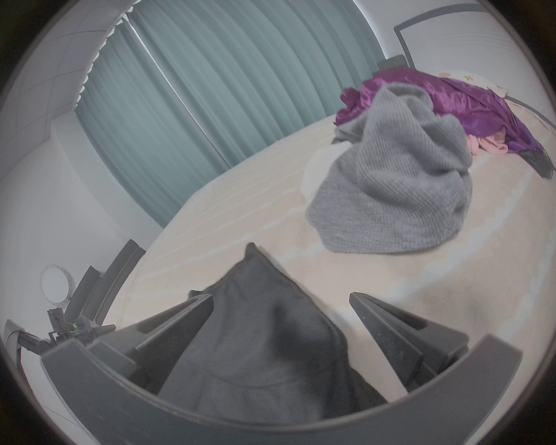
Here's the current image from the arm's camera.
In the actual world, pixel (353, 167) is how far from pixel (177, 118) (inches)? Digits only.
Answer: 65.1
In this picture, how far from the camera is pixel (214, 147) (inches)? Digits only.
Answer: 49.0
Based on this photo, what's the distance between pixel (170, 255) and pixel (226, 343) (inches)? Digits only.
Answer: 15.4
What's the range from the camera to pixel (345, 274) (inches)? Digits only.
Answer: 4.8
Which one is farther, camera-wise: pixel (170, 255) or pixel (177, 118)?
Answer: pixel (177, 118)
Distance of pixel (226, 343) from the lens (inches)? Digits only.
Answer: 4.6
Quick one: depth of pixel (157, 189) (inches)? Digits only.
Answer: 62.9
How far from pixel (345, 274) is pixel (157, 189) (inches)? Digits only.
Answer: 88.2
